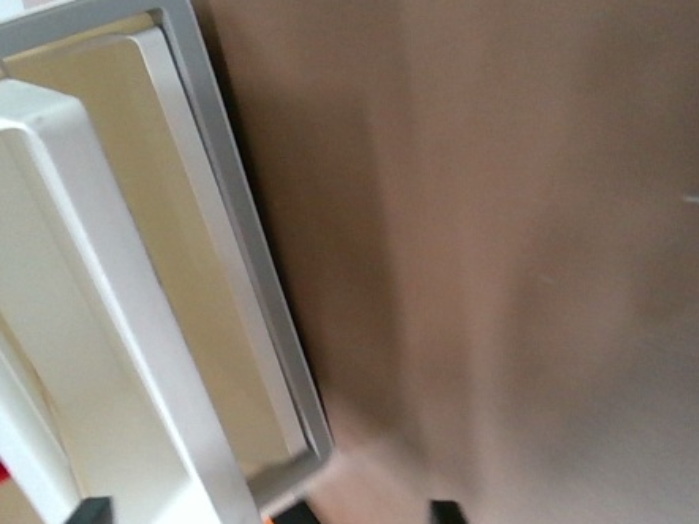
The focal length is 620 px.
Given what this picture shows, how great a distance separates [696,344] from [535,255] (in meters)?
0.044

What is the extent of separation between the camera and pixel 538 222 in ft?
0.519

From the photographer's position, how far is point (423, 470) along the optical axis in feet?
0.901

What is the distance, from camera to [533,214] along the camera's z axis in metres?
0.159

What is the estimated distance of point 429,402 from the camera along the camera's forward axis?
0.800 ft

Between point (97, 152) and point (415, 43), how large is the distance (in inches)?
3.48

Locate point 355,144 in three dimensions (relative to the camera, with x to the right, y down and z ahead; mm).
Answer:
(2, -40, 214)

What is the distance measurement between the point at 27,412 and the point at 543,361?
26.0cm

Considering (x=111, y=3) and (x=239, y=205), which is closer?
(x=111, y=3)

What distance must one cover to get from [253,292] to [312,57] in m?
0.142

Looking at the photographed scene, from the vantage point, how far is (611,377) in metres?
0.158

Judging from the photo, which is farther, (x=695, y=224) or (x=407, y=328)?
(x=407, y=328)

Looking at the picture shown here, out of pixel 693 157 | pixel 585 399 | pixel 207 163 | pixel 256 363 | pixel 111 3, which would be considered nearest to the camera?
pixel 693 157

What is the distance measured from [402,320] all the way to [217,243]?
0.116 m

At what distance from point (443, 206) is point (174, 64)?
15.5 cm

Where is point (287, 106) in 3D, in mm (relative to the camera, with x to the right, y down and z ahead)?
(-25, -60, 244)

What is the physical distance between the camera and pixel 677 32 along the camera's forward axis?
11.4 cm

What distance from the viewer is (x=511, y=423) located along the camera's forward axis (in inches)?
7.97

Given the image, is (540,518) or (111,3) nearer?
(540,518)

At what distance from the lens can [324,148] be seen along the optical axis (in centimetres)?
23.3

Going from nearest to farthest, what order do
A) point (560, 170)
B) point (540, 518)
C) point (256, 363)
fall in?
1. point (560, 170)
2. point (540, 518)
3. point (256, 363)

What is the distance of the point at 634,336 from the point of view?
0.147 m

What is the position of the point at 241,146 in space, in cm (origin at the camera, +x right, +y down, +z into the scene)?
(-5.3, -5.6, 29.9)
